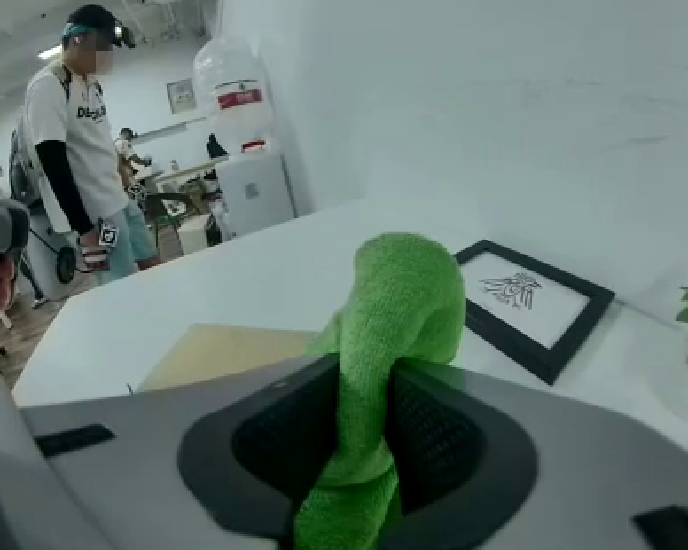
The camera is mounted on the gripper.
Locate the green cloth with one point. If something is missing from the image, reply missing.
(390, 297)
